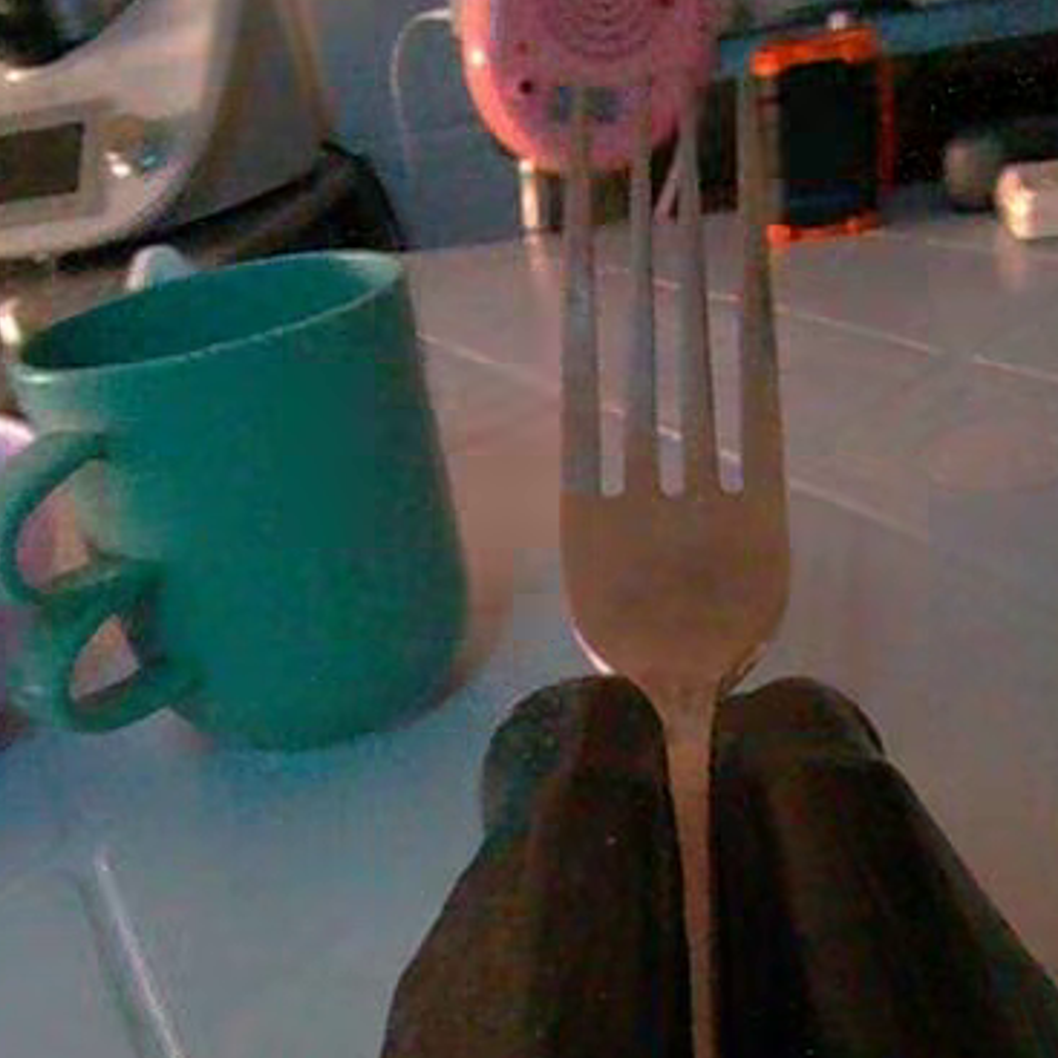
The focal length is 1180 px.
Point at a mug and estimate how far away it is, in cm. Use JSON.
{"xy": [226, 503], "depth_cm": 21.3}
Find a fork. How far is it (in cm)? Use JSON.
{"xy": [678, 578], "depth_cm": 11.5}
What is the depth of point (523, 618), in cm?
29.3
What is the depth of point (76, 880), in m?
0.234
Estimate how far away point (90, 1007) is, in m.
0.203
